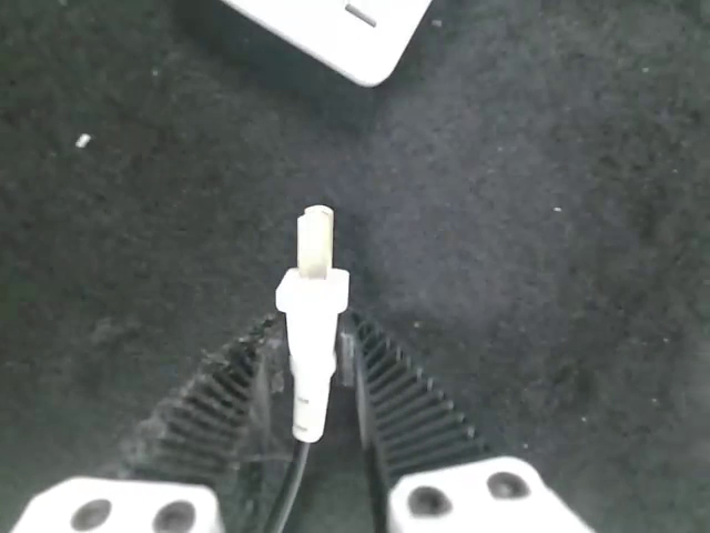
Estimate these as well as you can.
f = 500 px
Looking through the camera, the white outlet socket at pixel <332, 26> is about 9.3 cm away.
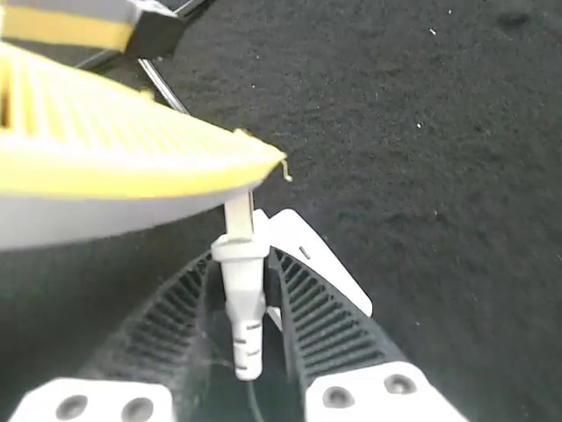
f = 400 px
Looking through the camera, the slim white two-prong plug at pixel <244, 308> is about 11.3 cm away.
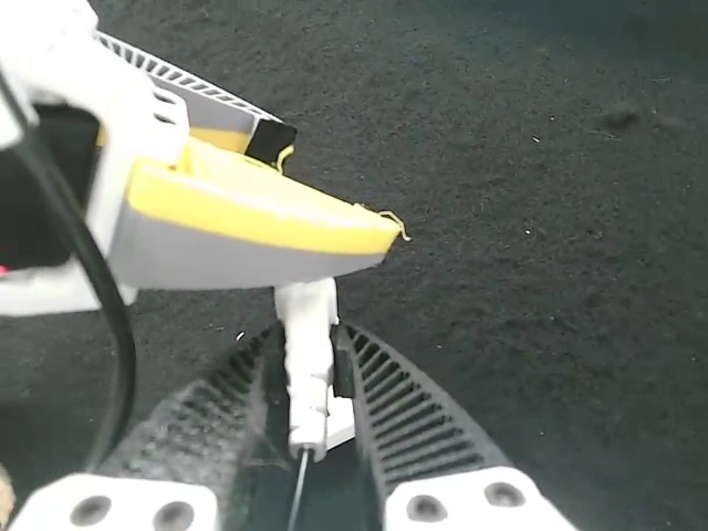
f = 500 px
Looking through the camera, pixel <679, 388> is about 19.9 cm away.
